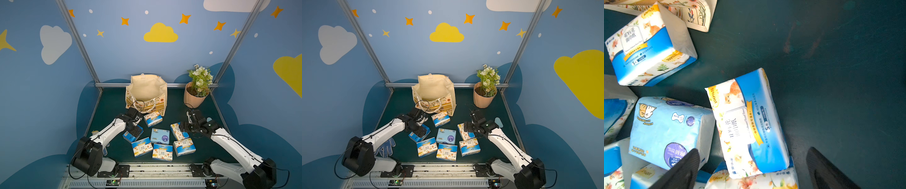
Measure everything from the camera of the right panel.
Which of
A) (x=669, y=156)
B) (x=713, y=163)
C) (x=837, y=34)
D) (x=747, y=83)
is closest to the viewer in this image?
(x=747, y=83)

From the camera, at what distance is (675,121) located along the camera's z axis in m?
0.187

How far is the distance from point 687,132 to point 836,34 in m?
0.302

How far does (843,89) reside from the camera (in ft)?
0.679

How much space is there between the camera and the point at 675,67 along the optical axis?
0.228 meters

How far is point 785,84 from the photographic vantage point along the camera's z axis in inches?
8.71

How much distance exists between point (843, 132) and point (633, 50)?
1.274ft

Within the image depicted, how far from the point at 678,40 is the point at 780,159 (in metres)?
0.249

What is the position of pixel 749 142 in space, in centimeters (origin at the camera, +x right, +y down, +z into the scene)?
(-0.7, 5.9, 15.4)

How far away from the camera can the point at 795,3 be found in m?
0.221

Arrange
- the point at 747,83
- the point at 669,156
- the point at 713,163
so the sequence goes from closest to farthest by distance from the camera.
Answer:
the point at 747,83, the point at 669,156, the point at 713,163

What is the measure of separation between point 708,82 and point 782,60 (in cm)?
16.1

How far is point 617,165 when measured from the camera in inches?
7.71

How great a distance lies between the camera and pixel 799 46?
8.61 inches

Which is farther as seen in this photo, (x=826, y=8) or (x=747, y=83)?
(x=826, y=8)

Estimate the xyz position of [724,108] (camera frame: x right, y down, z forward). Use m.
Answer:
(-0.043, 0.018, 0.160)

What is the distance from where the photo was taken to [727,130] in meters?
0.160

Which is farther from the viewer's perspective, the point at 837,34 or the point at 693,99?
the point at 693,99

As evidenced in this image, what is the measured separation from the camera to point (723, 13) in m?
0.243

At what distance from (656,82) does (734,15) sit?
0.223 m

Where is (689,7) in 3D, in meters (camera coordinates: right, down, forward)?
(-0.135, -0.168, 0.226)

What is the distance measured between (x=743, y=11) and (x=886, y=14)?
25.3cm
